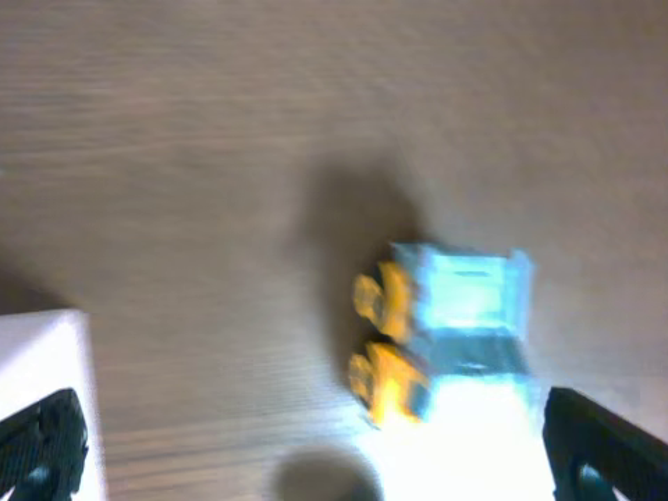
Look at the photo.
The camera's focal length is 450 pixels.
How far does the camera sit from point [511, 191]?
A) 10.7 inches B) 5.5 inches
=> A)
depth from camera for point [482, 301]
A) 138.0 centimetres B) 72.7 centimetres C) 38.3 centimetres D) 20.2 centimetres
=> D)
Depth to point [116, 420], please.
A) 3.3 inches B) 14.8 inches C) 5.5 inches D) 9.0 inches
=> D)
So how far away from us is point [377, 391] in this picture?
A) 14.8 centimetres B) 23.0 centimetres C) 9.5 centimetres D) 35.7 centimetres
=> B)
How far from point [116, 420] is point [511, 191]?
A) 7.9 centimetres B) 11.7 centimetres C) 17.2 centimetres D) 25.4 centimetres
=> D)
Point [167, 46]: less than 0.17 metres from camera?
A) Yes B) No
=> B)
